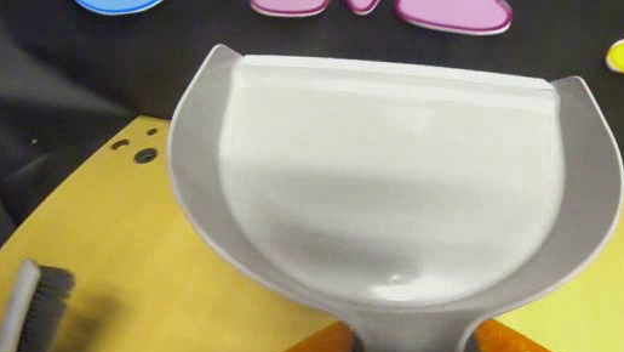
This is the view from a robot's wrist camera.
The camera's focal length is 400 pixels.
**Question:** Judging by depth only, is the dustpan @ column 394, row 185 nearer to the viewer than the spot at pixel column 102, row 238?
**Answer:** yes

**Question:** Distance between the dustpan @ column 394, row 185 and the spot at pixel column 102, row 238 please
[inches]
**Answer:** 22.4 inches

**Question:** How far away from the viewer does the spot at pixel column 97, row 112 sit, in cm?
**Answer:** 59.8 centimetres

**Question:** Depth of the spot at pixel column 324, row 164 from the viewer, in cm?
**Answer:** 19.0 centimetres

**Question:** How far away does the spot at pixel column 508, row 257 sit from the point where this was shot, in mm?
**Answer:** 151 millimetres

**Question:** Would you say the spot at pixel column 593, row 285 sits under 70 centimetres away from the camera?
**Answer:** yes

